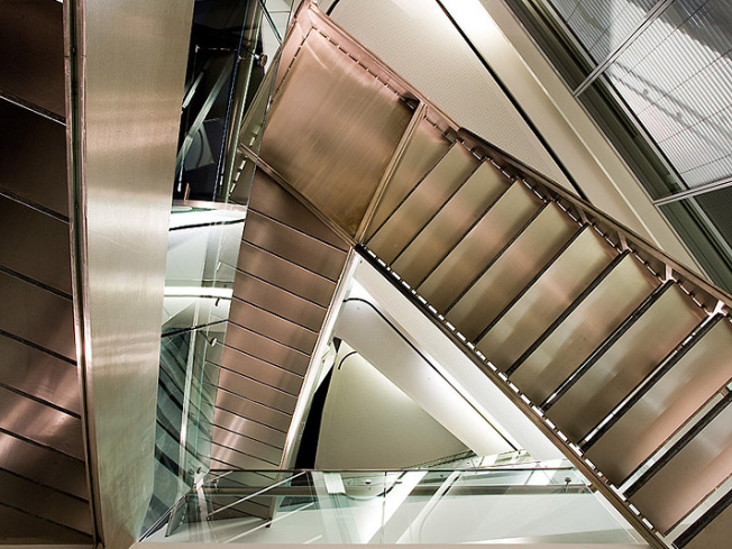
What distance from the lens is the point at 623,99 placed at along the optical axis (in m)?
5.04

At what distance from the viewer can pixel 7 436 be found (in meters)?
1.72

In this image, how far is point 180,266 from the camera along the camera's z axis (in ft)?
6.65

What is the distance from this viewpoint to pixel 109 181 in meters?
1.18

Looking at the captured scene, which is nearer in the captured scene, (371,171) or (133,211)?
(133,211)

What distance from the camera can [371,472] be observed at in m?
3.32

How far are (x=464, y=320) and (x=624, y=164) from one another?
2.66 meters

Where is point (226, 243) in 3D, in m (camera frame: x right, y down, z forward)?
(-0.75, -0.17, 2.94)

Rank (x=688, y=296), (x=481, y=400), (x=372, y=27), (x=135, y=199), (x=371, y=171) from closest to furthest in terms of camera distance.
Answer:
(x=135, y=199), (x=688, y=296), (x=371, y=171), (x=372, y=27), (x=481, y=400)

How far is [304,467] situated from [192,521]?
32.8ft

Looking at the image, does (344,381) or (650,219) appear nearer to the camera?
(650,219)

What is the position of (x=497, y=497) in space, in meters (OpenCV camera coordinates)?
(0.76, 1.28, 3.13)

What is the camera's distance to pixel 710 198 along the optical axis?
4.78 m

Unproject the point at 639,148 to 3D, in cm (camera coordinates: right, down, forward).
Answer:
(265, -122, 527)

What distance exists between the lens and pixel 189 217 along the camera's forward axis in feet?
6.67

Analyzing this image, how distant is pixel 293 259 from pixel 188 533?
2.90 metres

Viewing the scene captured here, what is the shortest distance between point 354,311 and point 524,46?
4.73 m

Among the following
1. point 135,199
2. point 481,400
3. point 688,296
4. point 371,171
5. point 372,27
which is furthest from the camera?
point 481,400

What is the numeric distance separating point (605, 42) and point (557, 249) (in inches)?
81.0

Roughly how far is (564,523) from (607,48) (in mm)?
3967

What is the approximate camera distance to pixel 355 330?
345 inches

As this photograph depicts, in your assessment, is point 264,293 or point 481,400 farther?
point 481,400

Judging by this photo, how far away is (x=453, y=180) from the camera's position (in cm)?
459
